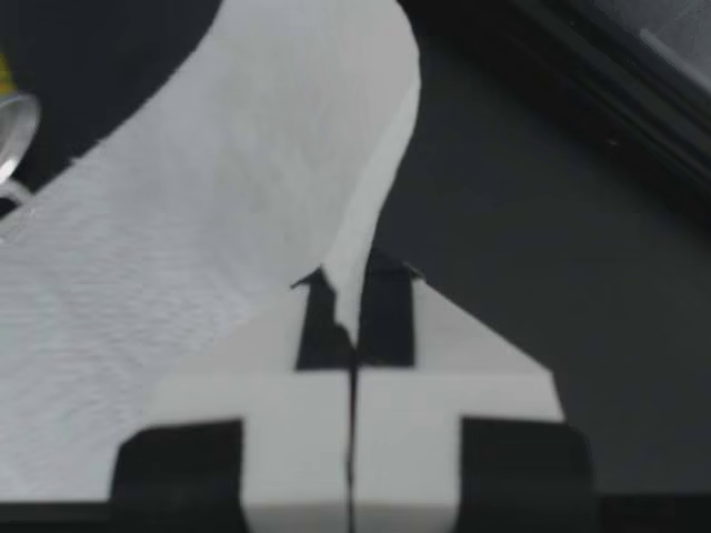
Of the spot at pixel (49, 354) and the spot at pixel (591, 363), which has the smaller depth?
Answer: The spot at pixel (49, 354)
From where this photo was taken, how far away is the spot at pixel (597, 132)? No need to be exact.
Answer: 0.27 meters
In this picture, how far from the camera is the spot at pixel (614, 430)? No need to be exact.
Answer: 0.25 meters
